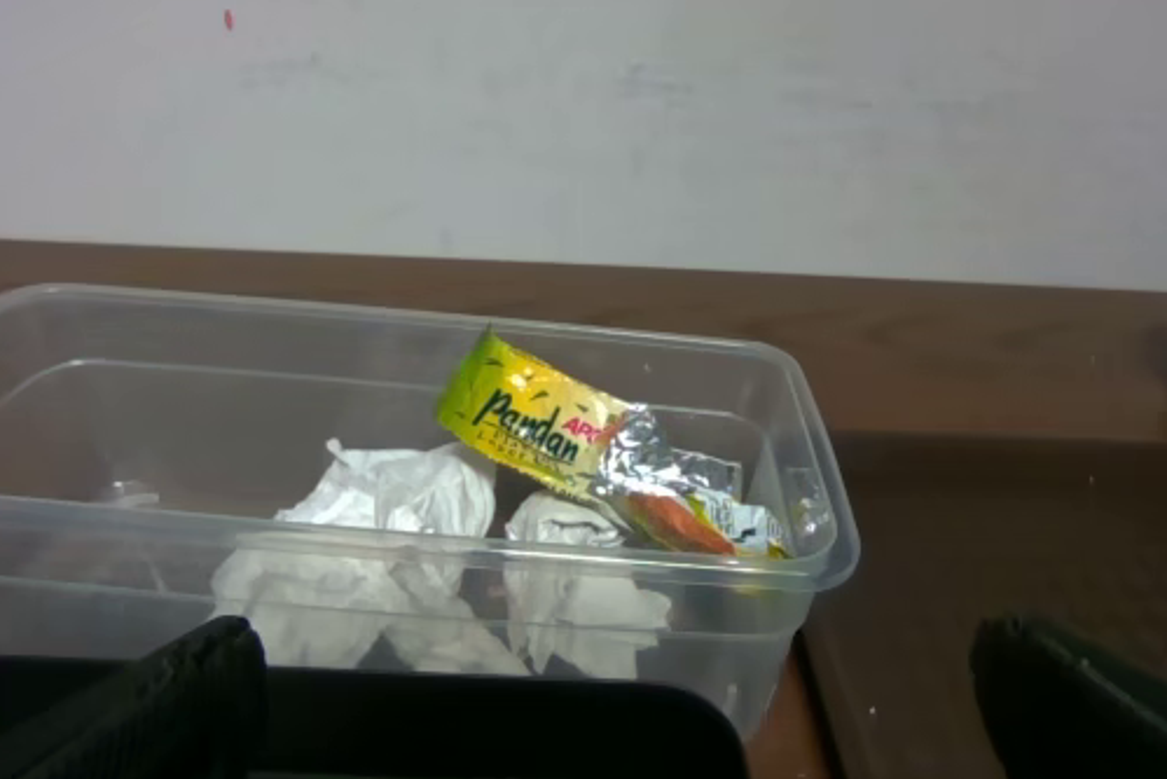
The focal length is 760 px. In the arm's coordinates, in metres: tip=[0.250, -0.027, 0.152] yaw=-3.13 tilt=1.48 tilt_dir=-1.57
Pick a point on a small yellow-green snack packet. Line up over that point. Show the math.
Small yellow-green snack packet: pixel (520, 410)
Going straight down, the gripper lands: below the image
Gap right in the image: about -0.029 m
Gap up in the image: about 0.185 m
Image right, in the arm's axes = (cos(yaw), sin(yaw)) = (cos(-3.13), sin(-3.13)) = (-1.000, -0.012)
Image up, in the arm's axes = (-sin(yaw), cos(yaw)) = (0.012, -1.000)
Move = gap right * image right + gap up * image up = -0.029 * (-1.000, -0.012) + 0.185 * (0.012, -1.000) = (0.031, -0.185) m
Target = tip + move = (0.250, -0.027) + (0.031, -0.185) = (0.281, -0.212) m
Distance to move = sqrt(0.031^2 + (-0.185)^2) = 0.188 m
Lined up already (within 0.02 m)? 0.188 >= 0.02, so no
